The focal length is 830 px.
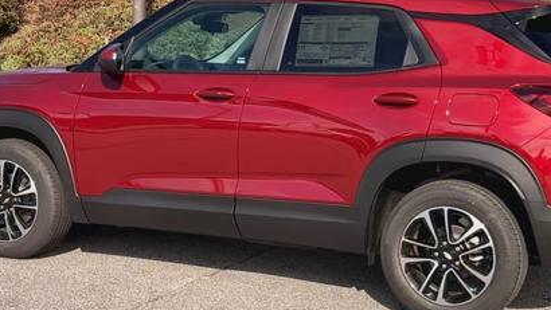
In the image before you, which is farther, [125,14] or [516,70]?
[125,14]

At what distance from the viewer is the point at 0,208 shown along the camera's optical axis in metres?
5.33

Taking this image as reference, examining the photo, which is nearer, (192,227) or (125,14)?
(192,227)

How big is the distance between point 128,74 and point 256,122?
0.93 m

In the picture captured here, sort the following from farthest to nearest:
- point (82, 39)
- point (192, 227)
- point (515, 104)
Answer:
point (82, 39)
point (192, 227)
point (515, 104)

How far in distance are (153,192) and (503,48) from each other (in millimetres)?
2133

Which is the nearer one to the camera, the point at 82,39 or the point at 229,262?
the point at 229,262

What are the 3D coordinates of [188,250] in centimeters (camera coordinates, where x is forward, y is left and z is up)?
(565, 59, -65)

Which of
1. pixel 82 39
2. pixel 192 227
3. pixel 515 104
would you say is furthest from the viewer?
pixel 82 39

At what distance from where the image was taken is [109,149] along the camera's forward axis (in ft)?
16.2

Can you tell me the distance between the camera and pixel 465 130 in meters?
4.10

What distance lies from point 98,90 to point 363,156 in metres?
1.72

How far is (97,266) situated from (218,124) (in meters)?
1.33

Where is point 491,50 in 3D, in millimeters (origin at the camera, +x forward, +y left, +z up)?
(4216, -1105, 537)

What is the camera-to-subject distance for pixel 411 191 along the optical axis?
4425 millimetres

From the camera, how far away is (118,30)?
59.9 ft

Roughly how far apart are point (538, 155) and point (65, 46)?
14911 mm

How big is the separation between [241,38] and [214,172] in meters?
0.82

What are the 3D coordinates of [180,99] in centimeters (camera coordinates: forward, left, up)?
(475, 54, 32)

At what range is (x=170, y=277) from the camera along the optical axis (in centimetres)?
506

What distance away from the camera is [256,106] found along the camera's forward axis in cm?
456

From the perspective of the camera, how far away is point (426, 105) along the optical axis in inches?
165

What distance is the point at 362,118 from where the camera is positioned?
4.32 m
